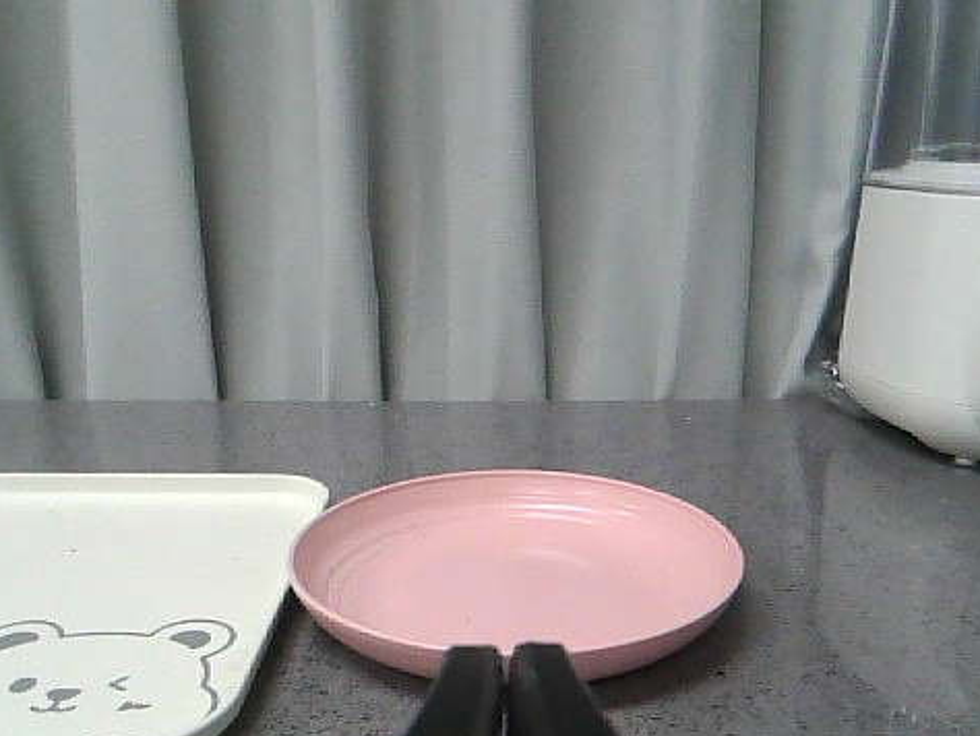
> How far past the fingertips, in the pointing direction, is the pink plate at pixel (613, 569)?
approximately 32.7 cm
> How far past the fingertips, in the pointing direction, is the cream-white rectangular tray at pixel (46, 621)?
approximately 28.1 cm
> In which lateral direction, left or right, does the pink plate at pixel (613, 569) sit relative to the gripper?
right
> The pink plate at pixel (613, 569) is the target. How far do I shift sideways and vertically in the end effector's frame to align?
5.1 cm right; 14.8 cm down
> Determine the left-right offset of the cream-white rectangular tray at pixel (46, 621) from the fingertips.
19.2 cm left
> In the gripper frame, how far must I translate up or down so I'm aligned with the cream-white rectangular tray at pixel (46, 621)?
14.6 cm down
